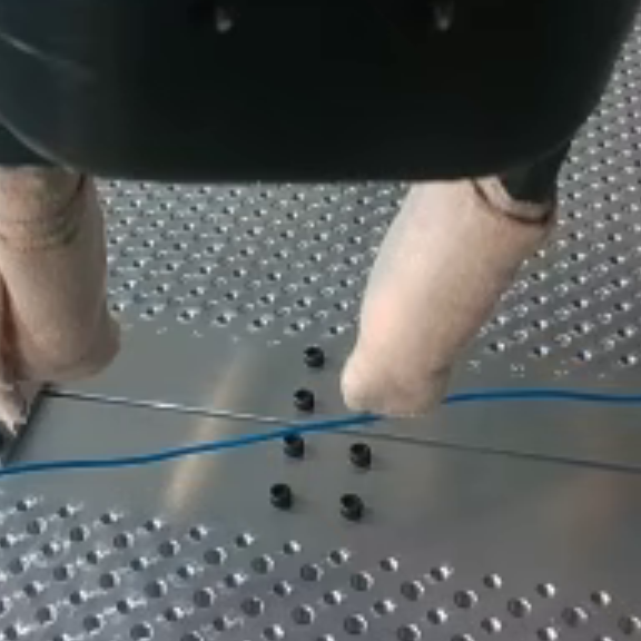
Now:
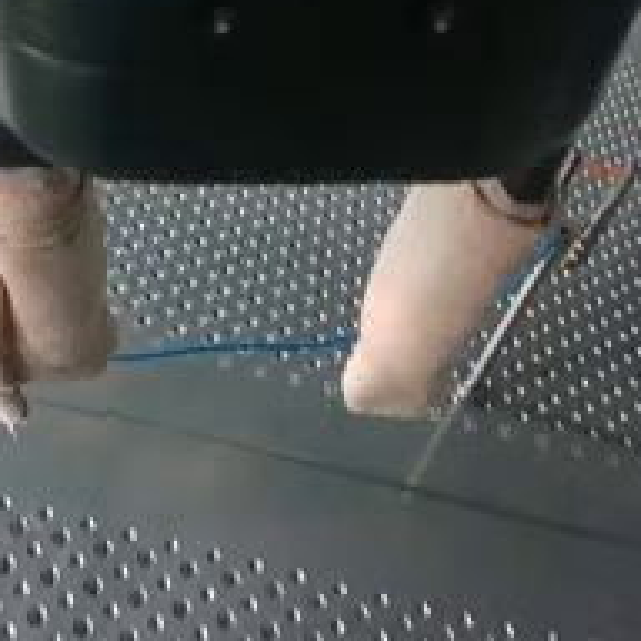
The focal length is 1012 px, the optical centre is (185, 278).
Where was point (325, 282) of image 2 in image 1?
out of view
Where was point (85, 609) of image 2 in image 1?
out of view
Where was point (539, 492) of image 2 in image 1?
out of view
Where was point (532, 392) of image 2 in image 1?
out of view
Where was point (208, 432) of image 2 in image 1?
out of view
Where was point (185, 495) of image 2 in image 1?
out of view
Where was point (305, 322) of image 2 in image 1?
out of view
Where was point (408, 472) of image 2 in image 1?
out of view
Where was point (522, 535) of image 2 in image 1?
out of view
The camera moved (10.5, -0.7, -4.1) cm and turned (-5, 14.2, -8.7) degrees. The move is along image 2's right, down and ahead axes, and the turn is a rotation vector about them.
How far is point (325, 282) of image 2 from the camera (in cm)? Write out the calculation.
In image 1: out of view, so can't triangulate
Depth ≈ 62.5 cm
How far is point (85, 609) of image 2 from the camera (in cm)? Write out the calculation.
In image 1: out of view, so can't triangulate
Depth ≈ 43.7 cm
